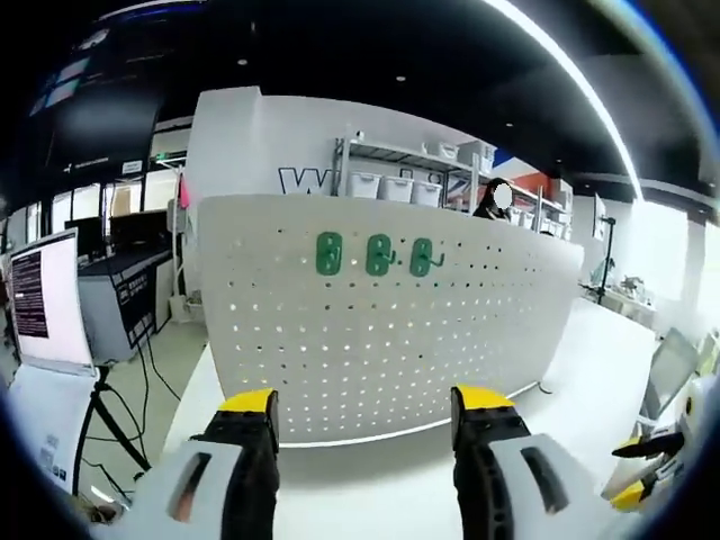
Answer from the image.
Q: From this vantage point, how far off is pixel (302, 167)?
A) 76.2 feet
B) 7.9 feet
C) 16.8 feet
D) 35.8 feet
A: B
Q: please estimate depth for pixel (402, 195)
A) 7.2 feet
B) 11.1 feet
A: A
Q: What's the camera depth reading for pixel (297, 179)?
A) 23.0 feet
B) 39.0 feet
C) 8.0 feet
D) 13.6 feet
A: C
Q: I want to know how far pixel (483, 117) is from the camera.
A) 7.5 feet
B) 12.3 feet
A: A
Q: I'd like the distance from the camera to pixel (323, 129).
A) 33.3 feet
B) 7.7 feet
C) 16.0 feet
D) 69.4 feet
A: B
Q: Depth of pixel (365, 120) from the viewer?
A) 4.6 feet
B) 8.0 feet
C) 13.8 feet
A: B
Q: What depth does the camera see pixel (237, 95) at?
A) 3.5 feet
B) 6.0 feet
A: B
